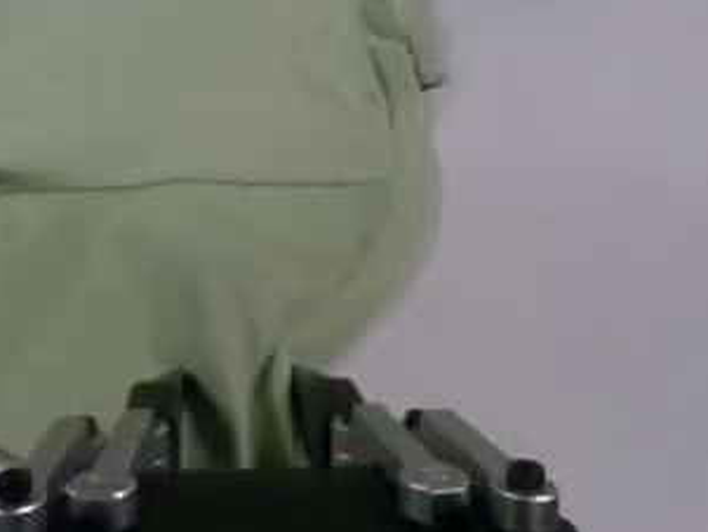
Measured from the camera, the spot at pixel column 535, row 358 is 0.316 m away.
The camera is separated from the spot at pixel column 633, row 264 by 0.367 m.
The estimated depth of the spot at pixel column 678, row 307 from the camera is 0.349 m.
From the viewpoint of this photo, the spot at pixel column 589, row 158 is 0.430 m away.
